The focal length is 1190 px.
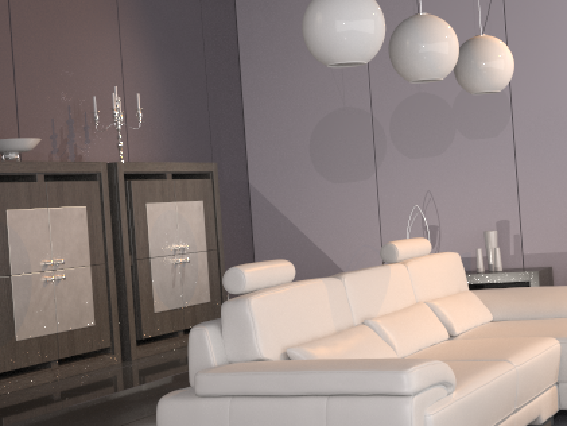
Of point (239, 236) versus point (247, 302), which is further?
point (239, 236)

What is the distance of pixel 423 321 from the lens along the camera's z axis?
5247 millimetres

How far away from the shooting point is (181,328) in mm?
6987

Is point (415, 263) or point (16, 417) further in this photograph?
point (415, 263)

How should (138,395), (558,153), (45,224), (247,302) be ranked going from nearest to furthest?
(247,302), (138,395), (45,224), (558,153)

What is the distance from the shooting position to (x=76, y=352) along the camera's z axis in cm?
611

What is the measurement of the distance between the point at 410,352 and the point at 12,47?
9.38 feet

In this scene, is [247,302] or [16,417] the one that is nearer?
[247,302]

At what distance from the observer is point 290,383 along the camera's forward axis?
3.83 meters

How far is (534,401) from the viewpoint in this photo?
16.1 ft

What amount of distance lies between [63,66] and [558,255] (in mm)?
3314

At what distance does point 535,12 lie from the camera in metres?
7.68

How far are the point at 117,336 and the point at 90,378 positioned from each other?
53 cm

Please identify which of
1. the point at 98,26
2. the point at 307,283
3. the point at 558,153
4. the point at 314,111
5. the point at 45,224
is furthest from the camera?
the point at 314,111

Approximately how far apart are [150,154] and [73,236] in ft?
5.00

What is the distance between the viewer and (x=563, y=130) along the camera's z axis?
25.0ft

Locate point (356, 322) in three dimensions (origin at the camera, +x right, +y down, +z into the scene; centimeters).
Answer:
(30, 45, 492)

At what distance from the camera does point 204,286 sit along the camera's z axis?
7241 mm

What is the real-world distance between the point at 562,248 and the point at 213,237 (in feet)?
7.40

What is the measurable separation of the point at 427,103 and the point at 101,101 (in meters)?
2.23

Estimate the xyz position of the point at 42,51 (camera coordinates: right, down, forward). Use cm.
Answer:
(-131, -88, 669)

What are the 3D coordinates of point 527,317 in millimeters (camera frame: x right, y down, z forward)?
(1229, 528, 5941)

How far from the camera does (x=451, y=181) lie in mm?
7979
